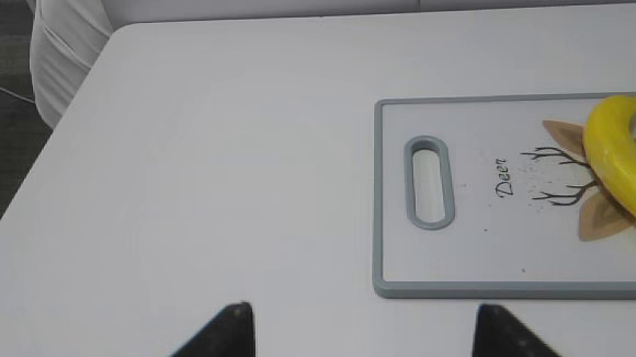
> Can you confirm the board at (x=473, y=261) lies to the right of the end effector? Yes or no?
Yes.
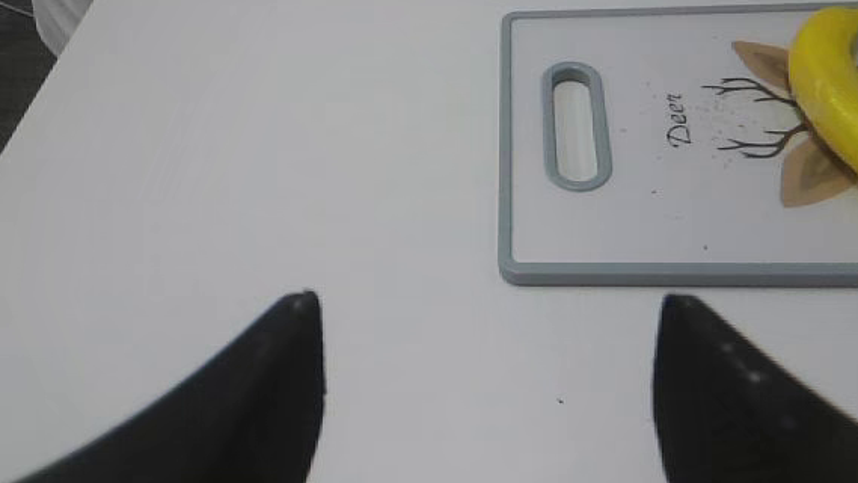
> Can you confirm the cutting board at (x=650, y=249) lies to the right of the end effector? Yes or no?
Yes.
